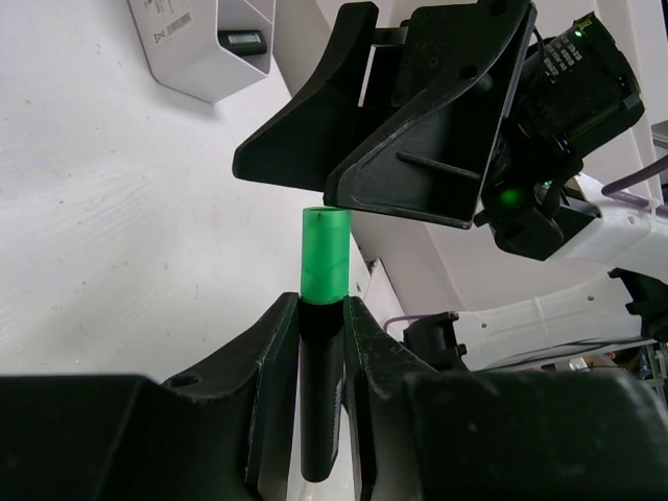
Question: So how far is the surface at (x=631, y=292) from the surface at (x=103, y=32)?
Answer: 0.55 meters

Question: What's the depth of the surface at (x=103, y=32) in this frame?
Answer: 0.32 meters

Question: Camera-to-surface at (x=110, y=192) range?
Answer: 0.28 meters

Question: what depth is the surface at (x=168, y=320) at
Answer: 0.29 meters

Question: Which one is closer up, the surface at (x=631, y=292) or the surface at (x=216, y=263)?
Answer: The surface at (x=216, y=263)

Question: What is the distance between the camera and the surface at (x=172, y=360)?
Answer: 0.29 meters

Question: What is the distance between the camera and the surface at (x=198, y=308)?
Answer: 0.33 meters

